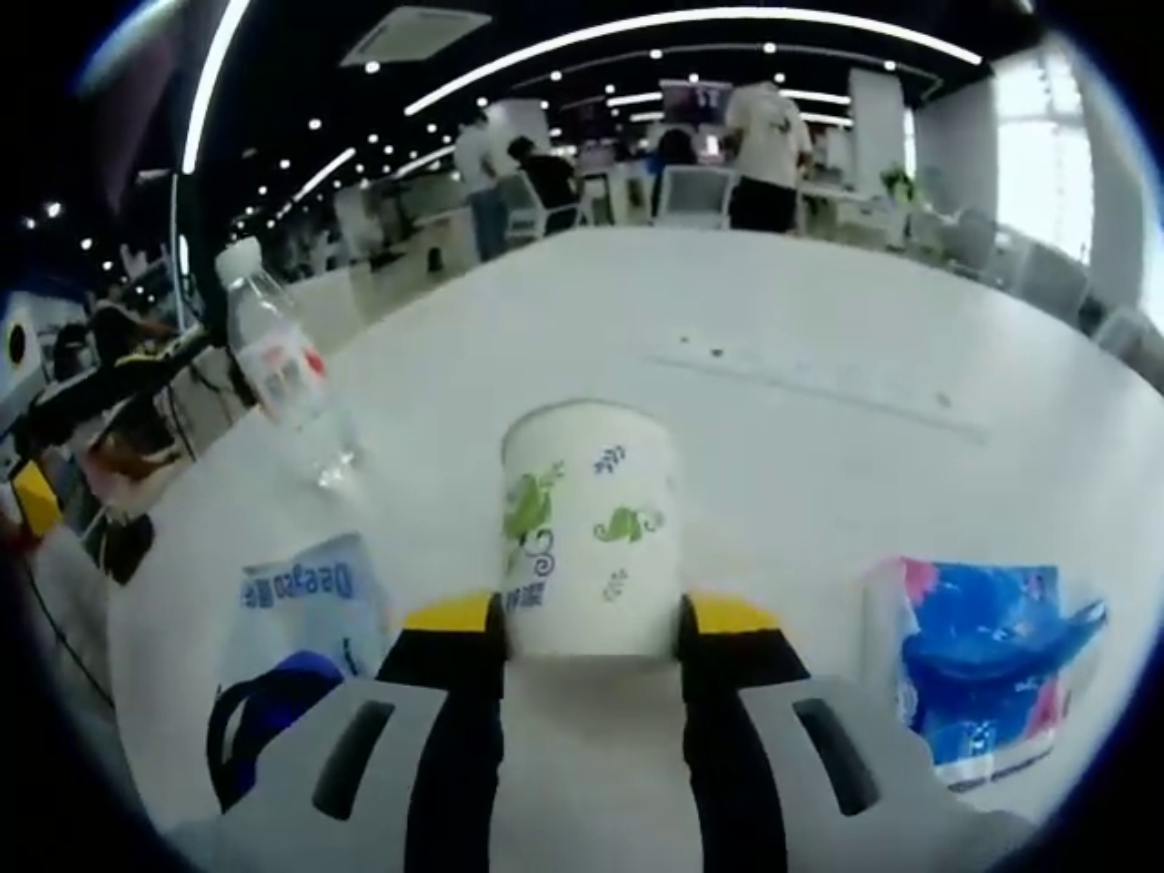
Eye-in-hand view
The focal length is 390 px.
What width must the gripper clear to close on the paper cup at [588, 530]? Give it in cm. 5.3
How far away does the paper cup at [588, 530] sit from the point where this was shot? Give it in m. 0.100
